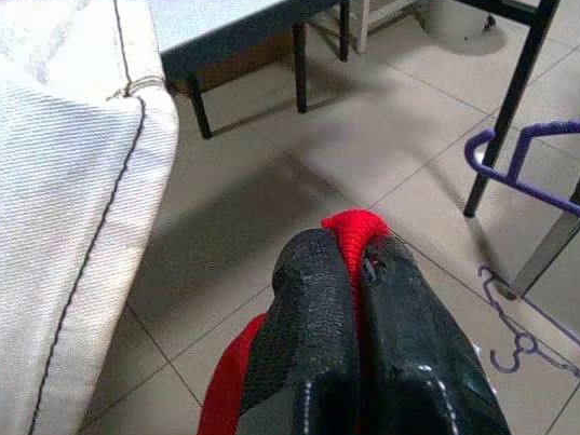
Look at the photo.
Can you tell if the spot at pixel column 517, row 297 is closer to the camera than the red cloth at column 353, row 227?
no
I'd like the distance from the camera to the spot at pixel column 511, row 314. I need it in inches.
I'd say 32.4 inches.
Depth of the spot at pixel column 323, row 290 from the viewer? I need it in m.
0.068 meters from the camera.
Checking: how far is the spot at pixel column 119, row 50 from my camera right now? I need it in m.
About 0.118 meters from the camera.
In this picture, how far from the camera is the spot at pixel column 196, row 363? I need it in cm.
It's roughly 80.1 centimeters from the lens.
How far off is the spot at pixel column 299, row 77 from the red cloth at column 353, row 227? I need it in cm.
Around 112.8 centimeters, point to point.
